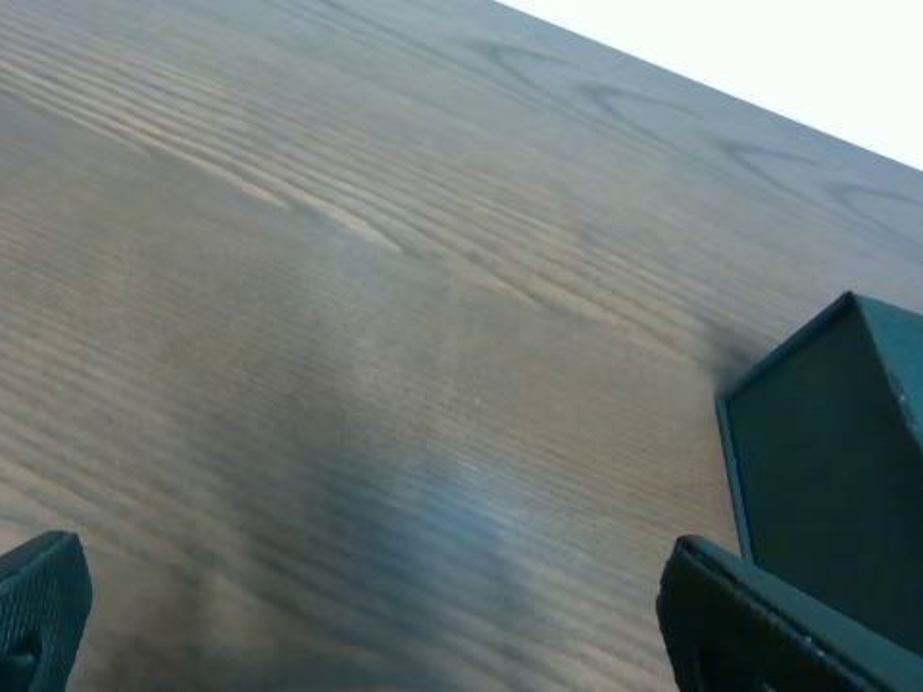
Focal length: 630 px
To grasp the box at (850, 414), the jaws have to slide right.
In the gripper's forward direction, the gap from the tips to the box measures 12.1 centimetres.
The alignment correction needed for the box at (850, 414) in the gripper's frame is 17.6 centimetres to the right and 4.9 centimetres down.
